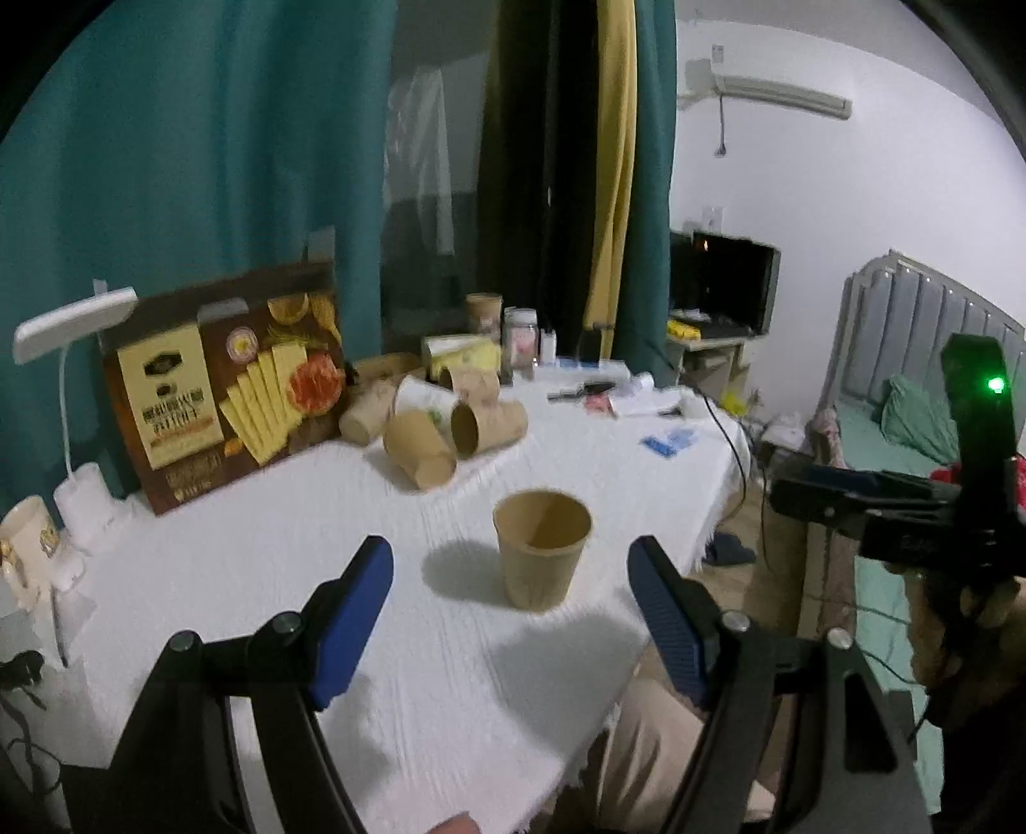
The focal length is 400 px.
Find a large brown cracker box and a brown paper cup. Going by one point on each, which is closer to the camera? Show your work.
Large brown cracker box: at (226, 378), depth ~ 38.2 cm
Brown paper cup: at (543, 528), depth ~ 32.1 cm
Depths: 32.1 < 38.2
Answer: brown paper cup
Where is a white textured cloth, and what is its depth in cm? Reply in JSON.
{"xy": [472, 702], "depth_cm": 22.7}
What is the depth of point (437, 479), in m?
0.443
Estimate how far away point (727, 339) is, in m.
1.331
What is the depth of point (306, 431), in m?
0.500
